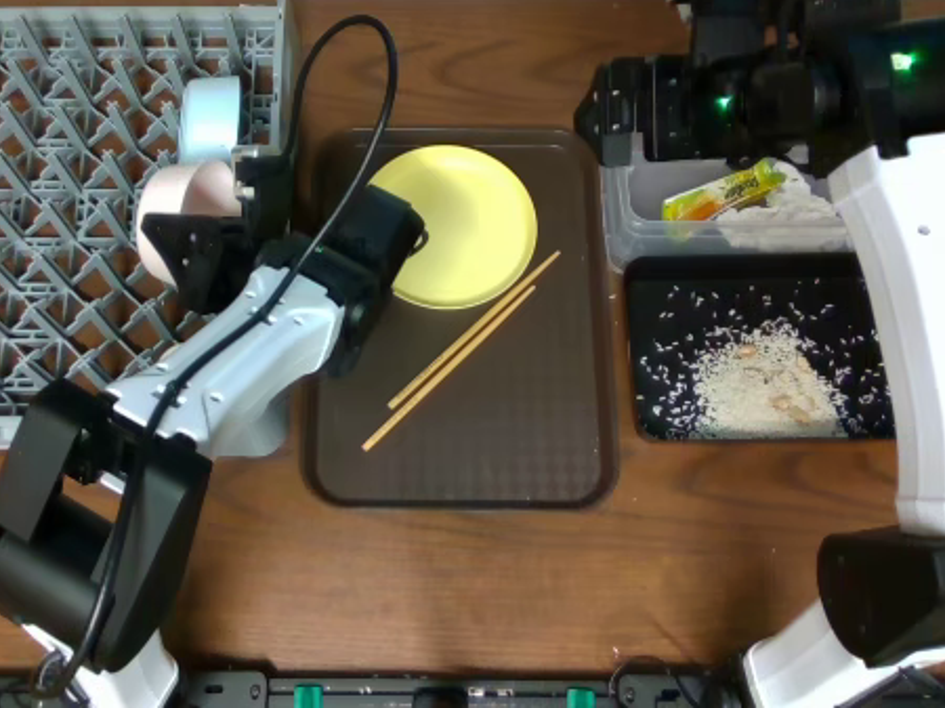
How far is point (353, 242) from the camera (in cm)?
69.6
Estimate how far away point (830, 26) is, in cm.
49.2
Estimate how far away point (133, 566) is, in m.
0.452
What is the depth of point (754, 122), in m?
0.553
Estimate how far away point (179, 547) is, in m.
0.475
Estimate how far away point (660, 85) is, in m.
0.600
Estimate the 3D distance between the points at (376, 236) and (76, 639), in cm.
34.9
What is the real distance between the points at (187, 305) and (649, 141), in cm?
34.9
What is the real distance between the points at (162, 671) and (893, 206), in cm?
53.3
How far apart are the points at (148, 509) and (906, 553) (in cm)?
34.4
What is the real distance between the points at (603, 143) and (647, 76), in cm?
4.9
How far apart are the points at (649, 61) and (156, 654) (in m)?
0.502
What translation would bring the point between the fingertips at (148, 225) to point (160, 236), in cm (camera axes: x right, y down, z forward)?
1.2, 0.9, -0.6
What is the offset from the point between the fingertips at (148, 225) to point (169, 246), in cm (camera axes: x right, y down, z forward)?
1.9, 1.8, -0.9
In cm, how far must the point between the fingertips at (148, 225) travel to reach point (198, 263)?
7.5
